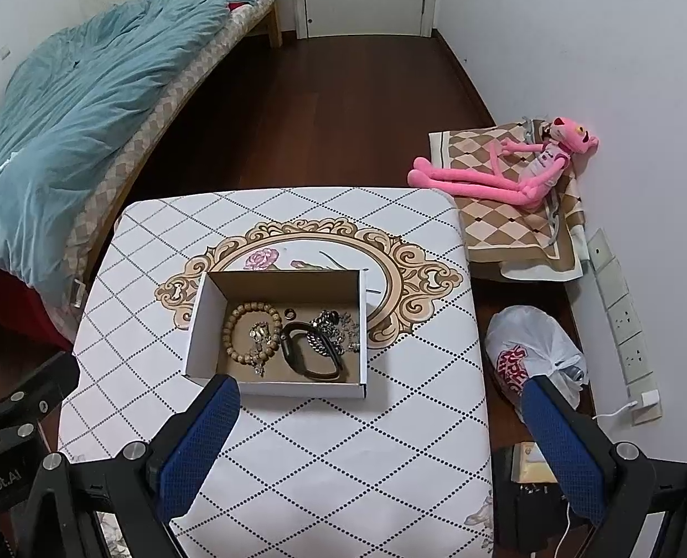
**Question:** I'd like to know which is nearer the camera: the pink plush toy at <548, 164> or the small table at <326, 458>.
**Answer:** small table

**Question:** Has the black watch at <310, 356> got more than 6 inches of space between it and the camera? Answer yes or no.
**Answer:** yes

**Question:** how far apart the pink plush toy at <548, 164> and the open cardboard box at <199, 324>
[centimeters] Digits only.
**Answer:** 79.1

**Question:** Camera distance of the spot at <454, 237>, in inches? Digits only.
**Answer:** 18.0

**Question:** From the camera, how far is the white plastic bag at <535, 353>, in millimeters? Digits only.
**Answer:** 634

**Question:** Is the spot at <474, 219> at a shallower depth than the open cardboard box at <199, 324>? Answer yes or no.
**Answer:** no

